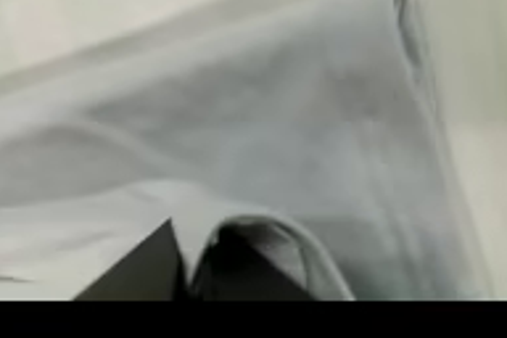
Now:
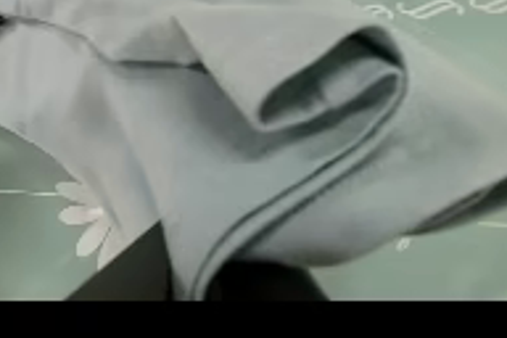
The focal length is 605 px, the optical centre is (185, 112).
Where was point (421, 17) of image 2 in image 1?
out of view
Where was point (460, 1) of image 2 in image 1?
out of view
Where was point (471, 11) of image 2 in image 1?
out of view
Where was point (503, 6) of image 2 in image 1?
out of view
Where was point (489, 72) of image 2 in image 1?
out of view
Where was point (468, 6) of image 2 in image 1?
out of view
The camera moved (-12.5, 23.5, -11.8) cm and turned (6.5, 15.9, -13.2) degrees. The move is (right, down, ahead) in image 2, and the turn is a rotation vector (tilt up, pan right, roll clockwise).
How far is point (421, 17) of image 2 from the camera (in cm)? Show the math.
Same point in image 1: out of view, so can't triangulate
Depth by eye ≈ 32.4 cm
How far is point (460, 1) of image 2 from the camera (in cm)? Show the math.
Same point in image 1: out of view, so can't triangulate
Depth by eye ≈ 31.5 cm
